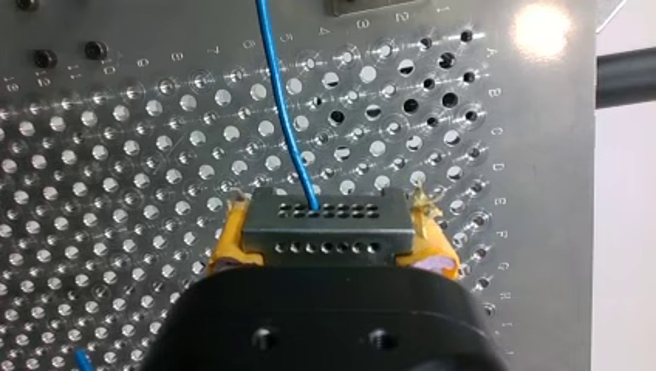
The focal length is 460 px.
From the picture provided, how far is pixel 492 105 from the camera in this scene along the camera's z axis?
0.265 m

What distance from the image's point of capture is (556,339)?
30.8cm

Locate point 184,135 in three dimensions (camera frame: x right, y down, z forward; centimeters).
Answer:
(-8.4, -3.7, 27.0)

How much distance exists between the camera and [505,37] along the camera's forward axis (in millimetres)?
252

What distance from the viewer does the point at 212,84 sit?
26.0 centimetres

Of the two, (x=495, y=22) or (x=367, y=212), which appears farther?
(x=495, y=22)

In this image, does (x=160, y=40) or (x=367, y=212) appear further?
(x=160, y=40)

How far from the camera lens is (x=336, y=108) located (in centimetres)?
26.3

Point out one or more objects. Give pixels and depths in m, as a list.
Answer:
- perforated metal table [116, 192]: 0.286 m

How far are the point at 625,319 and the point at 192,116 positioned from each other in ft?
1.029

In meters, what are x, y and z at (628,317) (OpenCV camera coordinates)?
(0.204, 0.082, 0.319)

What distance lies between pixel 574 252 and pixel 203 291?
0.268m

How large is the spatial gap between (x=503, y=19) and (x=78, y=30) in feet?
0.759

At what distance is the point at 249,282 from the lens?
0.086m

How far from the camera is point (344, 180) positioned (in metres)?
0.280

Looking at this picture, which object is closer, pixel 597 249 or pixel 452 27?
pixel 452 27

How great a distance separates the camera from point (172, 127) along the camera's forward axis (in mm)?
270
